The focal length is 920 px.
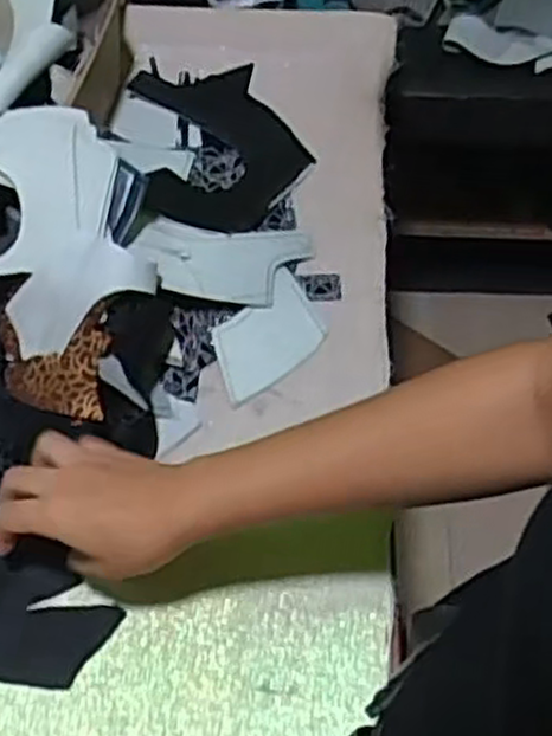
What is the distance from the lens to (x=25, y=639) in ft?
1.903

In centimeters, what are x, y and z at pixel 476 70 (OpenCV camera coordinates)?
(22.7, -34.0, 104.5)

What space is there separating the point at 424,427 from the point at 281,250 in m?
0.298

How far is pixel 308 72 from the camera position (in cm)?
83.5

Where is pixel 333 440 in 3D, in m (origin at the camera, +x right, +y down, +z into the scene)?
(0.030, 0.038, 0.489)

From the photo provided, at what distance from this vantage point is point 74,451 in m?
0.553

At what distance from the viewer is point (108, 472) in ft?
1.747

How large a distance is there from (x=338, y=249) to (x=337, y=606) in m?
0.290

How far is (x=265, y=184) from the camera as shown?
30.57 inches

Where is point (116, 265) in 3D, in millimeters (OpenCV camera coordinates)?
(-110, -71, 625)

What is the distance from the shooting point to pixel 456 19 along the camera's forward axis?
1054 mm

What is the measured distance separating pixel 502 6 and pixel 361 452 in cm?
75.6

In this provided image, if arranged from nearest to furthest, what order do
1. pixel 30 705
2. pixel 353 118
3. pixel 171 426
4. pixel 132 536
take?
pixel 132 536
pixel 30 705
pixel 171 426
pixel 353 118

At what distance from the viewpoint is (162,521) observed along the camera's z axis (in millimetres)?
501

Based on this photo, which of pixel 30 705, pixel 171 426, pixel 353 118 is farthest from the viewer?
pixel 353 118

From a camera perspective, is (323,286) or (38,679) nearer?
(38,679)

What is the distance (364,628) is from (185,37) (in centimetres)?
56.6

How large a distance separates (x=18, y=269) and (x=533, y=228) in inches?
40.11

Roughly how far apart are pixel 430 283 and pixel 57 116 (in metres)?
1.089

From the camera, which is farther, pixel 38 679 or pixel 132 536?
pixel 38 679

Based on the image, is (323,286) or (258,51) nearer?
(323,286)

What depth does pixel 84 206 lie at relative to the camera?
63.1 cm

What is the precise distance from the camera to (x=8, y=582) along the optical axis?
59.1 centimetres
